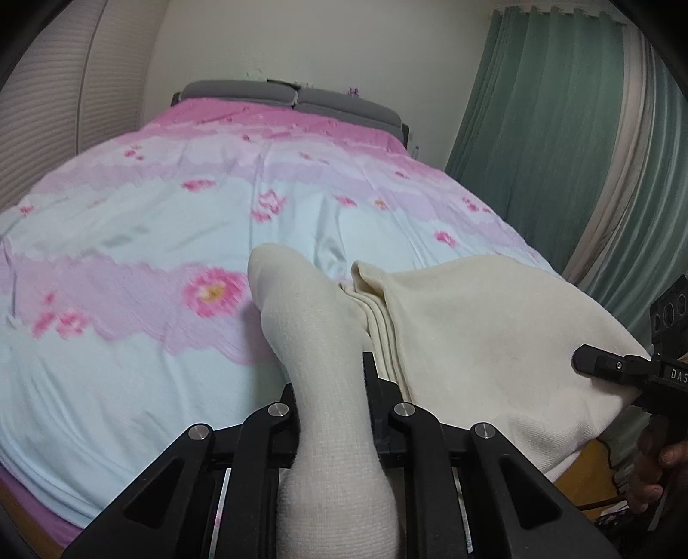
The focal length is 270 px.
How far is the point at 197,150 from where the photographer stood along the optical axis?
559 millimetres

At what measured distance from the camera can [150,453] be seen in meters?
0.130

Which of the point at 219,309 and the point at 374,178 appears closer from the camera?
the point at 219,309

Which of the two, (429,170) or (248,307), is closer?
(248,307)

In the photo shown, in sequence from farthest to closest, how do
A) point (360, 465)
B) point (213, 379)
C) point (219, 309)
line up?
point (219, 309) > point (213, 379) > point (360, 465)

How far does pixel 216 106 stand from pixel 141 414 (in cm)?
163.4

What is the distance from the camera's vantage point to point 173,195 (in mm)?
355

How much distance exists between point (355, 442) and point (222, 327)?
0.209 m

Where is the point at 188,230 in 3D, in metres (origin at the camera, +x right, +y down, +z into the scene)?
(-0.213, -0.087, 0.324)

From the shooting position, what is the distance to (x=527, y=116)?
1.262 m

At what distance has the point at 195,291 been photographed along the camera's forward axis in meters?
0.265

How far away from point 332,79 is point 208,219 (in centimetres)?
211.4

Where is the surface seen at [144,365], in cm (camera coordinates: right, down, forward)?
(-16.9, 6.4, 17.8)

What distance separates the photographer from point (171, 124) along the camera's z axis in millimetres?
919

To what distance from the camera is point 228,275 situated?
297 millimetres

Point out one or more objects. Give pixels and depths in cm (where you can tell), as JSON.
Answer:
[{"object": "grey headboard", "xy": [284, 97], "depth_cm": 152.5}, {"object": "cream knit pants", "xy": [486, 331]}, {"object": "bed", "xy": [172, 241], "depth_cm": 30.5}]

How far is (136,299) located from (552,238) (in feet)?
6.281

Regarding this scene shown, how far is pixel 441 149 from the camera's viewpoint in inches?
86.57
